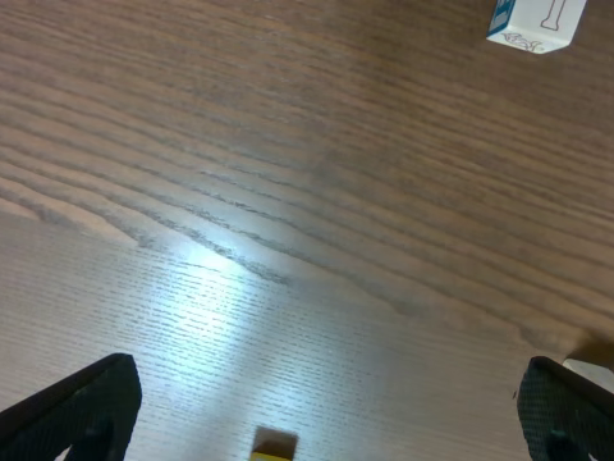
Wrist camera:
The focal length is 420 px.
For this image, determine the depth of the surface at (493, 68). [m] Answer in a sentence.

The surface at (493, 68) is at a depth of 0.21m.

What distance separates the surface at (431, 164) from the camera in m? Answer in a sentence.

The estimated depth of the surface at (431, 164) from the camera is 0.23m.

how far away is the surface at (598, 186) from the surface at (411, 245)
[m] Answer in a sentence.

The segment joining the surface at (411, 245) and the surface at (598, 186) has a length of 0.11m.

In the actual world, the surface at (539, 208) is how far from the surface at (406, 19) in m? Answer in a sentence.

A string stretched from the surface at (539, 208) to the surface at (406, 19) would measure 0.13m.

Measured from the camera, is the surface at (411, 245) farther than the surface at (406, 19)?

yes

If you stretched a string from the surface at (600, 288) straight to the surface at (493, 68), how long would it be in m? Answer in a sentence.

In the real scene, the surface at (600, 288) and the surface at (493, 68) are separated by 0.15m, point to point.

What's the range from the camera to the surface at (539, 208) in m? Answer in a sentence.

The camera is separated from the surface at (539, 208) by 0.23m.

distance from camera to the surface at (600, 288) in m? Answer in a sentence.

The scene depth at the surface at (600, 288) is 0.24m.

